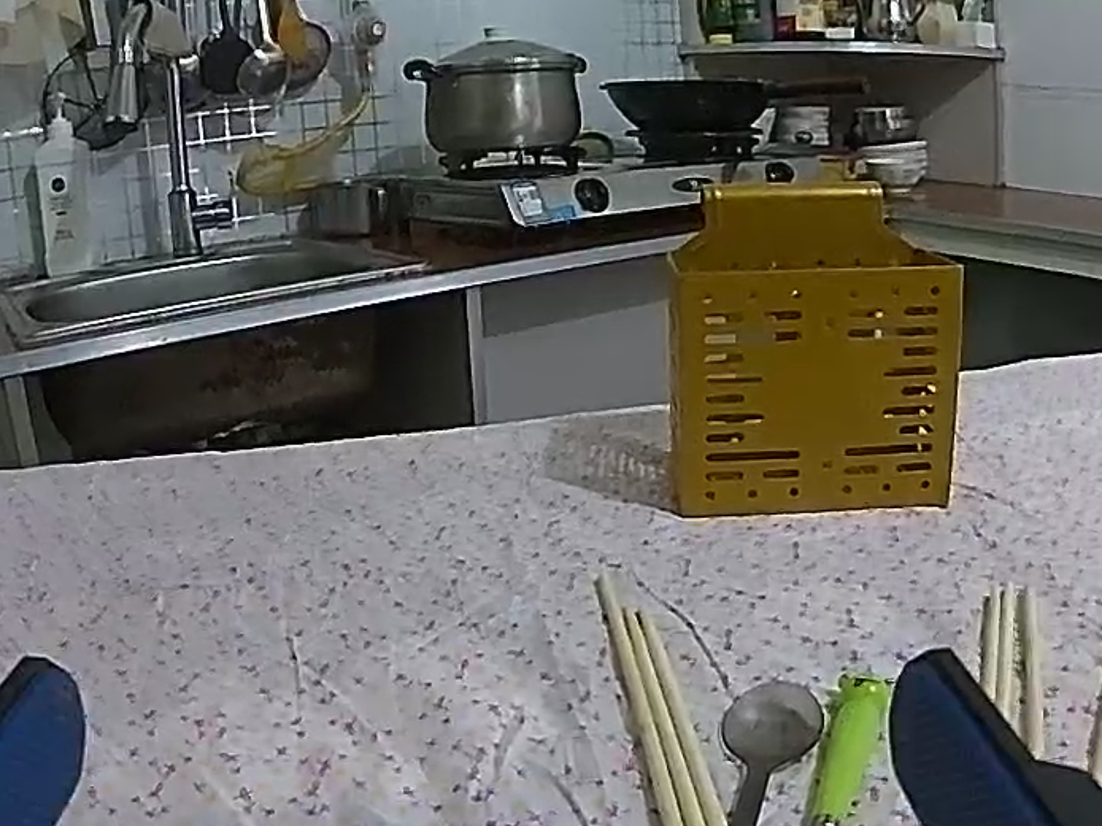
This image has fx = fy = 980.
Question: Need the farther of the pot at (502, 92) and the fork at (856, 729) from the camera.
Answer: The pot, I'd say.

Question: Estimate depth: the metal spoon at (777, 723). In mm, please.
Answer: 329 millimeters.

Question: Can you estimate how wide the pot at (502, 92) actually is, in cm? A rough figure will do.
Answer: The pot at (502, 92): about 24 centimeters.

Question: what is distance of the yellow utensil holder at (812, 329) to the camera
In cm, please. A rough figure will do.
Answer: About 48 centimeters.

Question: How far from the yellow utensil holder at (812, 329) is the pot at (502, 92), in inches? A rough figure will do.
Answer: It's about 42 inches.

